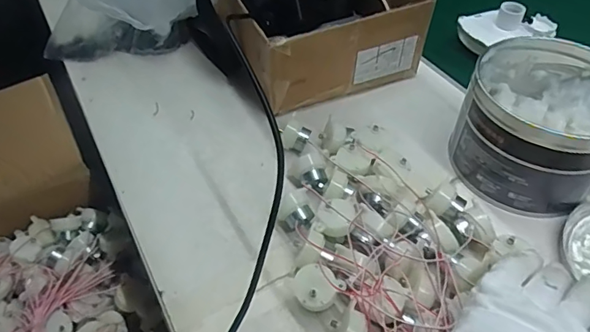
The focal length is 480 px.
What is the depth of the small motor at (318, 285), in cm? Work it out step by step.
Edge pixels: (297, 270), (333, 303)
Real size ~ 3.7 cm
Size in the image = sqrt((333 - 297)**2 + (303 - 270)**2) = 49 px
Depth = focal length * real size / size in the image = 480 * 3.7 / 49 = 36.2 cm
